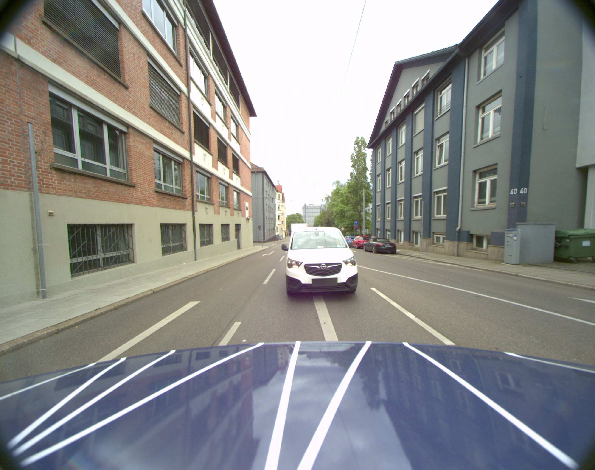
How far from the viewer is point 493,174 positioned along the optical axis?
13286 millimetres

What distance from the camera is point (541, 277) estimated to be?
7762 mm

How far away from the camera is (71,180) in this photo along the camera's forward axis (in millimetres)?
5995

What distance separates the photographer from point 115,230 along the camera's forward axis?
25.5 ft

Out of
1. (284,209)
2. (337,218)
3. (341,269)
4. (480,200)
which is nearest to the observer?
(341,269)

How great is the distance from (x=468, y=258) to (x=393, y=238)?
10.3 m

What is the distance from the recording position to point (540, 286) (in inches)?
273

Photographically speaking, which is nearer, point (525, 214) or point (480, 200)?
point (525, 214)

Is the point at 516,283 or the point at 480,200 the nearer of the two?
the point at 516,283

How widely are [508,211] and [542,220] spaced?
1.35 m

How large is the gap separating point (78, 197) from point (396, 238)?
23.7 metres

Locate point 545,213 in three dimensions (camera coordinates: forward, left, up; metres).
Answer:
(9.96, -11.75, 1.13)

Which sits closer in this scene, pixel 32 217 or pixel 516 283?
pixel 32 217

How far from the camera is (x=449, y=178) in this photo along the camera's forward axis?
1437 centimetres

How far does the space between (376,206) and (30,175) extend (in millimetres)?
28815

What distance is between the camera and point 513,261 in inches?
375

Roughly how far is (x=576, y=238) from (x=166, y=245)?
1852 centimetres

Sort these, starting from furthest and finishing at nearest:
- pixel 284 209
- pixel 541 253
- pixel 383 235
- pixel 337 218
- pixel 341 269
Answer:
pixel 284 209, pixel 337 218, pixel 383 235, pixel 541 253, pixel 341 269

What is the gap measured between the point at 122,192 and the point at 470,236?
701 inches

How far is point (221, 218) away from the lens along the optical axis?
57.4 feet

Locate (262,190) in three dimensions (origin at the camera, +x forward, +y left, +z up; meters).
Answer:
(39.81, 6.84, 8.99)

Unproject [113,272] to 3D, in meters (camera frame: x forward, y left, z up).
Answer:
(7.36, 6.53, -1.24)

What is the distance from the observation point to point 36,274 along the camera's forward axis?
5145mm
